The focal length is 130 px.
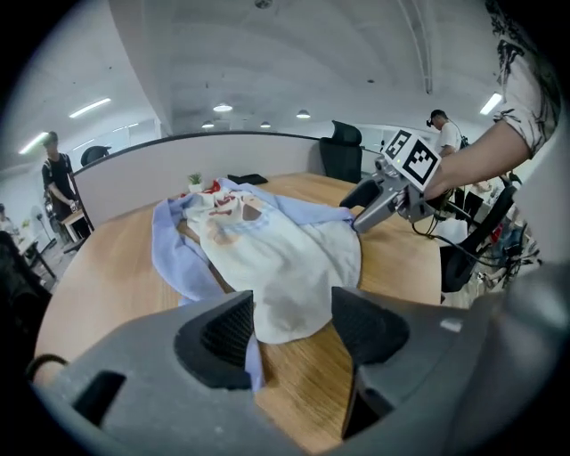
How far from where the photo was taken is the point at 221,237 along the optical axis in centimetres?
21.7

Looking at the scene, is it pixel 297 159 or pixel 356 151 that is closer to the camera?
pixel 297 159

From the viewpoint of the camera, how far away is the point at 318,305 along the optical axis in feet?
0.40

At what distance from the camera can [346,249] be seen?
20.9 centimetres

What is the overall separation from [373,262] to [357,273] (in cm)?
5.2

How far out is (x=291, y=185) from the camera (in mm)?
584

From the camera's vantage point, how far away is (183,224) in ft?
0.89

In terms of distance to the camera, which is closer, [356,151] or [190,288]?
[190,288]

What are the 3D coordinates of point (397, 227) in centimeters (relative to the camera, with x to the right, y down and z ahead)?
(27.6, 0.5, 29.1)

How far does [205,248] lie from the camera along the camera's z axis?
0.639 ft

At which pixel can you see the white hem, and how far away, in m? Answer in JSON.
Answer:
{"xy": [285, 312], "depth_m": 0.119}

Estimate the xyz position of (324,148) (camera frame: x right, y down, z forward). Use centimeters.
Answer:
(24.3, -54.1, 84.9)

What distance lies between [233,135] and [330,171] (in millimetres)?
674

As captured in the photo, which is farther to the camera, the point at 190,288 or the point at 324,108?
the point at 324,108

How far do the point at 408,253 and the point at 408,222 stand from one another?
176 mm

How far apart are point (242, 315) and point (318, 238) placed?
188 millimetres

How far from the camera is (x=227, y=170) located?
1.948 ft

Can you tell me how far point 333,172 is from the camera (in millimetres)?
927
